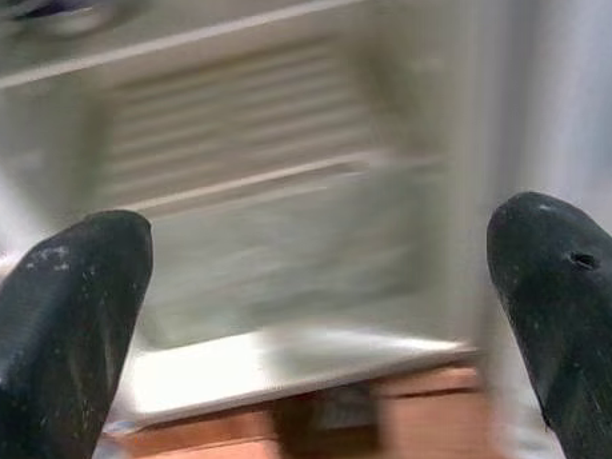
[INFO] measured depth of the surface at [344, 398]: 0.902 metres.
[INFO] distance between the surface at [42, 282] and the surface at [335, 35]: 0.729 metres.
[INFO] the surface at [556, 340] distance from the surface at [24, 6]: 0.548 metres.
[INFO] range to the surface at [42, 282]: 0.067 metres.
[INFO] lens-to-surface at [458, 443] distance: 0.651 metres.
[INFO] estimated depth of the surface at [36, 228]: 0.483 metres.
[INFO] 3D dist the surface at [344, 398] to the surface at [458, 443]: 0.277 metres.
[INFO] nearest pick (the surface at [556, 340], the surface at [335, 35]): The surface at [556, 340].
